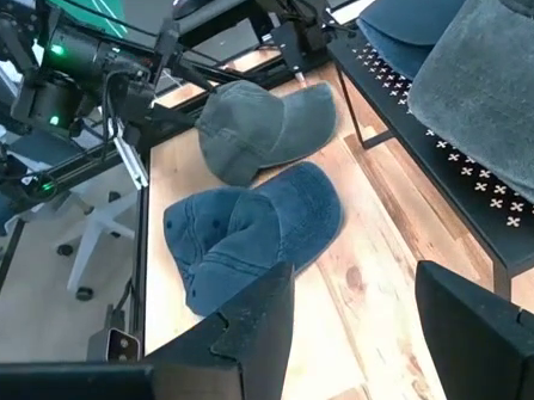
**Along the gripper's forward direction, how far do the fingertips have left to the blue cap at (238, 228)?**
31.5 centimeters

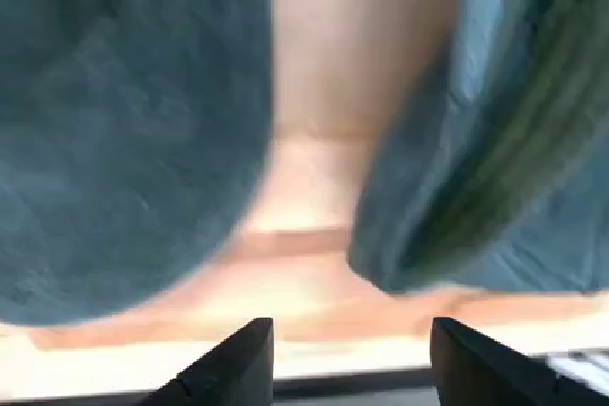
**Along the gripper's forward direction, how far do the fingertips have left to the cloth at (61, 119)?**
1.7 centimeters

